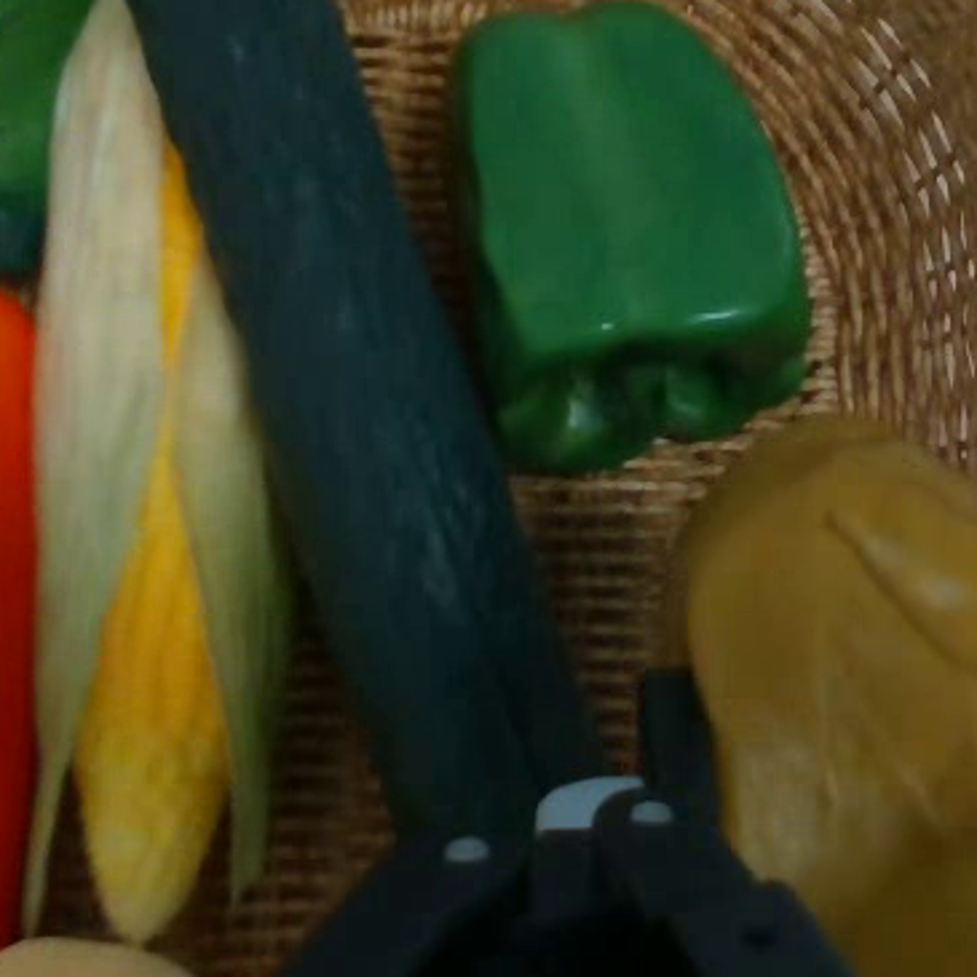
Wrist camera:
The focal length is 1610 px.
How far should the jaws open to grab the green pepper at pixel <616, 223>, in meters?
0.059 meters.
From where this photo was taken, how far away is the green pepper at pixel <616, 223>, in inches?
11.2 inches.
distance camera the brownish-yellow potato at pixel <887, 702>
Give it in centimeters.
18.1 centimeters.
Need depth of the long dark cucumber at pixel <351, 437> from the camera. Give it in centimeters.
27.1 centimeters.
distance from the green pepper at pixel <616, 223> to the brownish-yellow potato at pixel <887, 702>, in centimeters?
13.2 centimeters.
